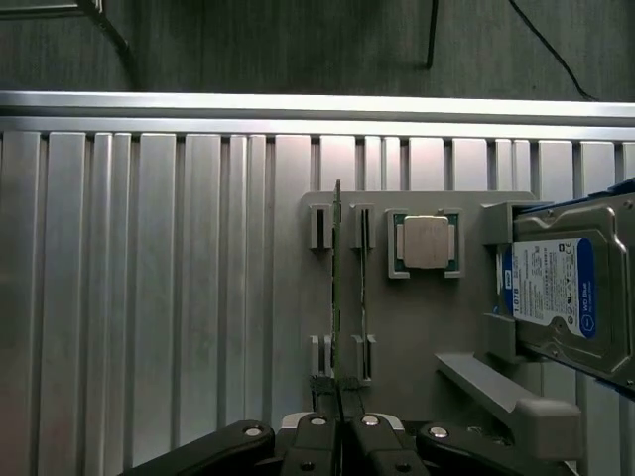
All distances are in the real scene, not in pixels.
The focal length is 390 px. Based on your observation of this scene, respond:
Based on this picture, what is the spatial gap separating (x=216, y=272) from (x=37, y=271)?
157 millimetres

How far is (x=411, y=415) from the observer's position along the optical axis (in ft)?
1.082

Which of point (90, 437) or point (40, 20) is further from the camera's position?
point (40, 20)

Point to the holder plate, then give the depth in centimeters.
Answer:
(417, 326), 33.5 centimeters

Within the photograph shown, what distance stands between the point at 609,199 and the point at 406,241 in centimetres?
14.3

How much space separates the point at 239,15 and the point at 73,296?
1167 millimetres

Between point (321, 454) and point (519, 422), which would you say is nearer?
point (321, 454)

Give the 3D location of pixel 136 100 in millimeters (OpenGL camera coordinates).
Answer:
(-161, 127, -345)

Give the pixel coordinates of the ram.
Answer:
(337, 297)

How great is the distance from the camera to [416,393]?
0.332 m

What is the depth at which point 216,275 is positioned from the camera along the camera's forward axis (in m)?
0.340

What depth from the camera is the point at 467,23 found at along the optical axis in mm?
1254

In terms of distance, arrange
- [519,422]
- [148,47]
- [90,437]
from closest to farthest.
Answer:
[519,422] < [90,437] < [148,47]

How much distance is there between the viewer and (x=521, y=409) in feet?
0.674

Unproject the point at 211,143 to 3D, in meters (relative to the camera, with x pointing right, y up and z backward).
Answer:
(-0.093, 0.088, -0.345)

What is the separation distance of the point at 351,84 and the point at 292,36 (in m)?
0.243

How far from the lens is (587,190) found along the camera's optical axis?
0.353 meters

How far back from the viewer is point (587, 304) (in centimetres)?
22.6

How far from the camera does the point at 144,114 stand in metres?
0.346
